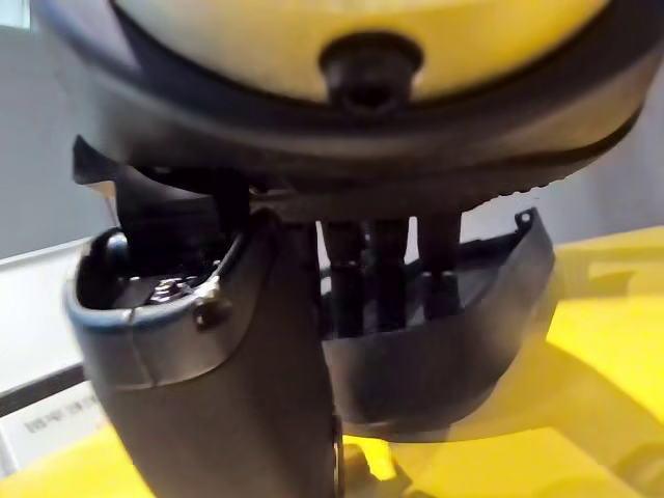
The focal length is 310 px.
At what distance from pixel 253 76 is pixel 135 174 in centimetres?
3.0

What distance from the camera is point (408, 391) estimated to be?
4.28 inches

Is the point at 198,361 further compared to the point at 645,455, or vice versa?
the point at 645,455

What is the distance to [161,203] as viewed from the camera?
0.061 metres

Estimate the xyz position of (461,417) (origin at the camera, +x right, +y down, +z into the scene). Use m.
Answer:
(0.042, 0.056, 0.108)

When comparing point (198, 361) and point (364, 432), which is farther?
point (364, 432)

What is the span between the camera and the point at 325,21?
0.045 meters

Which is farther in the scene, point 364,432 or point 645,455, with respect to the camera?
point 364,432

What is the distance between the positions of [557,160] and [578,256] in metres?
0.156

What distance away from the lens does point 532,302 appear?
5.30 inches

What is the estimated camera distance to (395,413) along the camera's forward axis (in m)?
0.110

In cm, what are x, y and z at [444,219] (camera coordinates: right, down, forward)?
(3.9, -1.2, 11.5)

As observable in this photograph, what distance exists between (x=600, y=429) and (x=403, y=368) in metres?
0.056

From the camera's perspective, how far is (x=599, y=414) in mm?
91

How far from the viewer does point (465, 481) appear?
0.282ft

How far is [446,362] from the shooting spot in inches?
4.26

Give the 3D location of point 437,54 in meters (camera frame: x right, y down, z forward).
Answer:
(0.015, -0.030, 0.048)

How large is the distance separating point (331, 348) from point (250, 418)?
2.05 inches

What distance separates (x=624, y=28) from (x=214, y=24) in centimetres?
6.3

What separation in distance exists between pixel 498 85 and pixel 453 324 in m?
0.076

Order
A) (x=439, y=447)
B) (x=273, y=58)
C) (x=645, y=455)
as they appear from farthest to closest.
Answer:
1. (x=439, y=447)
2. (x=645, y=455)
3. (x=273, y=58)

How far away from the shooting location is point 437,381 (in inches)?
4.28

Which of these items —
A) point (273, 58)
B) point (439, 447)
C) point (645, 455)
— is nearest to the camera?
point (273, 58)
